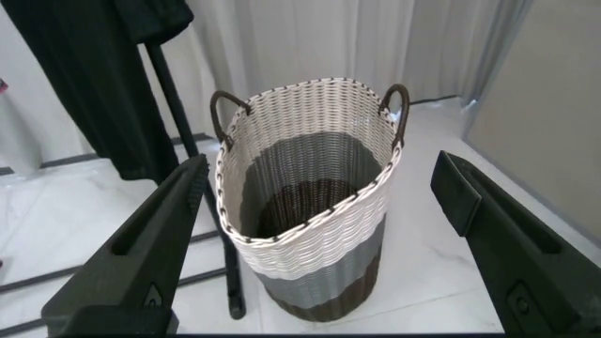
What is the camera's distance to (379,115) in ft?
1.936

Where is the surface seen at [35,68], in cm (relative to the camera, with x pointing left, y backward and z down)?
(94.5, -109.3, -37.2)

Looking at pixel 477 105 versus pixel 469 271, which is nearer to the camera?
pixel 469 271

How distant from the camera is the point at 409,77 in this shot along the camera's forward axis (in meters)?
1.375

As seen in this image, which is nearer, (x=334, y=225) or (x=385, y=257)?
(x=334, y=225)

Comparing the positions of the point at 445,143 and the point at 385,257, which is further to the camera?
the point at 445,143

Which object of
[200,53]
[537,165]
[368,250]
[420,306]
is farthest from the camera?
[200,53]

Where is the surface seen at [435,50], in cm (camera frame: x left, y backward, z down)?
(-60.6, -130.0, -52.0)

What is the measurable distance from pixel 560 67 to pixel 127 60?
3.604ft

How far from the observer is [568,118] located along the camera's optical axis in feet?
2.772

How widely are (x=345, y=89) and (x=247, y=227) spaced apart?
41.4 cm

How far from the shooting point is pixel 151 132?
55.4 cm

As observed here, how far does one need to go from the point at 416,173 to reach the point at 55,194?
52.23 inches

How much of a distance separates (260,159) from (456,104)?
111.2 cm

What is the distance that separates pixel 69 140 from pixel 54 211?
379 millimetres

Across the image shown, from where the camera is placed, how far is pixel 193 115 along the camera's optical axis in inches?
52.25

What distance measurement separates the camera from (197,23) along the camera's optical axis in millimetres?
1062

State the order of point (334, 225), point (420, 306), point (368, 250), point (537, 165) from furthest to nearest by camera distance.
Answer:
point (537, 165) → point (420, 306) → point (368, 250) → point (334, 225)

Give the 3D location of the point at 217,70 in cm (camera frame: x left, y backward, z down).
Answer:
(30.5, -118.6, -38.8)

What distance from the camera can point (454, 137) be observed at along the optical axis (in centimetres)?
124.9

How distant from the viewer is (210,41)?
1116 mm

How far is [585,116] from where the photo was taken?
2.643 ft

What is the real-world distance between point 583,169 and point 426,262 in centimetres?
50.7
